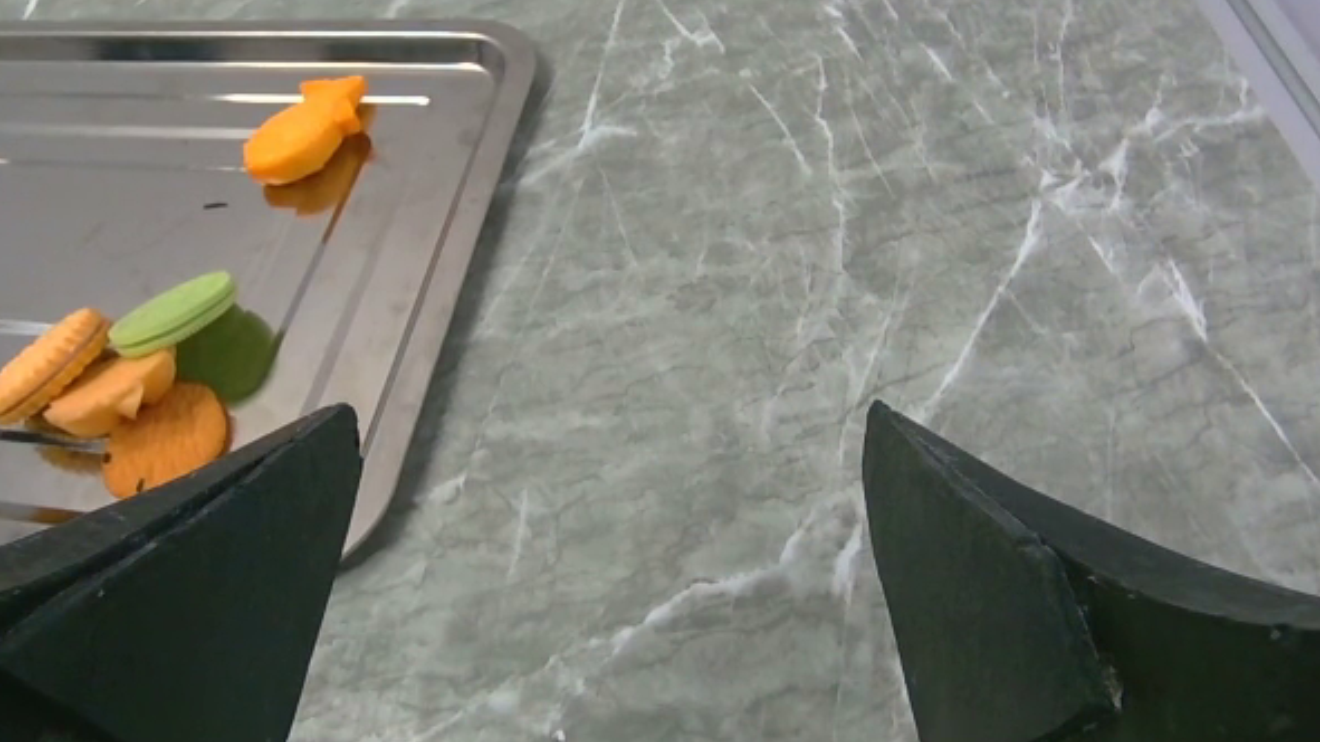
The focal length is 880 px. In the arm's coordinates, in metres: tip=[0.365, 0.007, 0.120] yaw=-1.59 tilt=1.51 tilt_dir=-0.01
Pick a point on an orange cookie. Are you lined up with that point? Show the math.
Orange cookie: pixel (175, 436)
Where the gripper would land, going straight down: (674, 633)
Gap right in the image ≈ -0.160 m
Gap up in the image ≈ 0.063 m
Image right, in the arm's axes = (cos(yaw), sin(yaw)) = (cos(-1.59), sin(-1.59)) = (-0.019, -1.000)
Image up, in the arm's axes = (-sin(yaw), cos(yaw)) = (1.000, -0.019)
Move = gap right × image right + gap up × image up = -0.160 × (-0.019, -1.000) + 0.063 × (1.000, -0.019) = (0.066, 0.159) m
Goal = tip + move = (0.365, 0.007) + (0.066, 0.159) = (0.431, 0.166) m
Distance to move = √(0.066² + 0.159²) = 0.172 m
Lined up (within 0.02 m)? 0.172 ≥ 0.02, so no
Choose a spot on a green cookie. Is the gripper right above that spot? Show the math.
Green cookie: pixel (199, 302)
Where the gripper would land, going straight down: (674, 633)
Gap right in the image ≈ -0.155 m
Gap up in the image ≈ 0.104 m
Image right, in the arm's axes = (cos(yaw), sin(yaw)) = (cos(-1.59), sin(-1.59)) = (-0.019, -1.000)
Image up, in the arm's axes = (-sin(yaw), cos(yaw)) = (1.000, -0.019)
Move = gap right × image right + gap up × image up = -0.155 × (-0.019, -1.000) + 0.104 × (1.000, -0.019) = (0.107, 0.153) m
Goal = tip + move = (0.365, 0.007) + (0.107, 0.153) = (0.472, 0.160) m
Distance to move = √(0.107² + 0.153²) = 0.187 m
Lined up (within 0.02 m)? 0.187 ≥ 0.02, so no
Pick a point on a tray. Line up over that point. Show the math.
Tray: pixel (74, 179)
Where the gripper would land, going straight down: (674, 633)
Gap right in the image ≈ -0.258 m
Gap up in the image ≈ 0.199 m
Image right, in the arm's axes = (cos(yaw), sin(yaw)) = (cos(-1.59), sin(-1.59)) = (-0.019, -1.000)
Image up, in the arm's axes = (-sin(yaw), cos(yaw)) = (1.000, -0.019)
Move = gap right × image right + gap up × image up = -0.258 × (-0.019, -1.000) + 0.199 × (1.000, -0.019) = (0.204, 0.254) m
Goal = tip + move = (0.365, 0.007) + (0.204, 0.254) = (0.569, 0.261) m
Distance to move = √(0.204² + 0.254²) = 0.326 m
Lined up to begin with (within 0.02 m)? 0.326 ≥ 0.02, so no
